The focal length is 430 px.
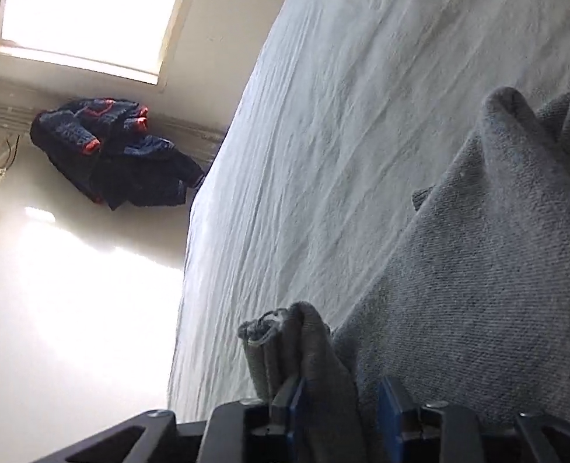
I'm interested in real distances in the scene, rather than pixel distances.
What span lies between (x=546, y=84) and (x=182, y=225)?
259.0 centimetres

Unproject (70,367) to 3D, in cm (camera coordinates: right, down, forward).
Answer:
(-103.6, 60.6, 180.7)

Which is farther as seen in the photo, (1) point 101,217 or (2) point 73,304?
(1) point 101,217

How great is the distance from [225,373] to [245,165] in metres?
0.478

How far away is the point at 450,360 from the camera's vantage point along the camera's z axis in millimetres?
136

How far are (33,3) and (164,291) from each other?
2.088m

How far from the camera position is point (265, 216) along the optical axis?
0.614 metres

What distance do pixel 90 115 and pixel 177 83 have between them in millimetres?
572

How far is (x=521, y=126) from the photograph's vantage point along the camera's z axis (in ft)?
0.394

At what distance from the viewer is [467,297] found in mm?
137

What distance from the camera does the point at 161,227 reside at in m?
2.595

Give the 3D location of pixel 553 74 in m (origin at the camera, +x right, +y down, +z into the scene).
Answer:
(0.108, -0.069, 0.148)

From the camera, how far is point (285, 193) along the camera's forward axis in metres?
0.508

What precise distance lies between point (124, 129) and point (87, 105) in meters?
0.341

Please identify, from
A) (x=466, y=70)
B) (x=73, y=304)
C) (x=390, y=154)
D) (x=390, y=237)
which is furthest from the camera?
(x=73, y=304)

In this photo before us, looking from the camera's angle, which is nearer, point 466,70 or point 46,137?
point 466,70

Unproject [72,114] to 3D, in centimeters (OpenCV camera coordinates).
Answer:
(-132.5, -74.6, 239.2)

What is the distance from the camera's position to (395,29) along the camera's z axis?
32.7 centimetres

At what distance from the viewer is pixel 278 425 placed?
9.4 centimetres

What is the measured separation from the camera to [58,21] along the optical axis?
2301 mm

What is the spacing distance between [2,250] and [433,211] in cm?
253.4

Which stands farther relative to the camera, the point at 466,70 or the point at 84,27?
the point at 84,27

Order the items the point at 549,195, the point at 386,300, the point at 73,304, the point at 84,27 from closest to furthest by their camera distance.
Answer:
1. the point at 549,195
2. the point at 386,300
3. the point at 73,304
4. the point at 84,27
